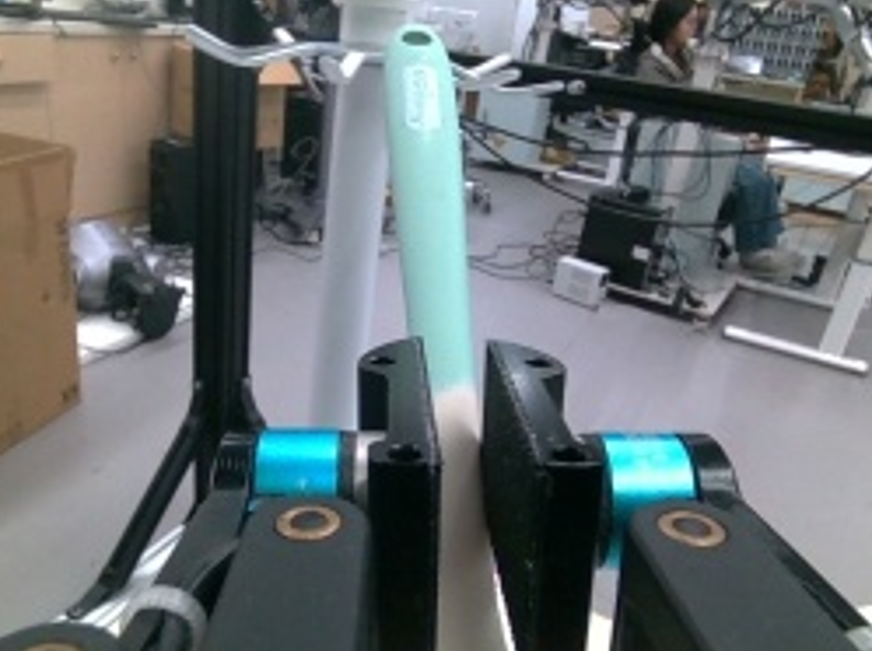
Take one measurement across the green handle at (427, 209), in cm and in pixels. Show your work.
Physical span ≈ 1.1 cm
Edges: (396, 211), (462, 207)
Span in pixels = √((462 - 396)² + (211 - 207)²) = 66 px
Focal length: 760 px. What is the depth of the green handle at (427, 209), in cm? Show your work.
Distance from the camera = focal length × physical span / span in pixels = 760 × 1.1 / 66 = 12.7 cm
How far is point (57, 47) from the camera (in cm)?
269.1
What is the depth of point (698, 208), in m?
3.33
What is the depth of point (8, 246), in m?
1.64
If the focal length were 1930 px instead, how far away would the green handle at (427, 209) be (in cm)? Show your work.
Distance from the camera = focal length × physical span / span in pixels = 1930 × 1.1 / 66 = 32.2 cm
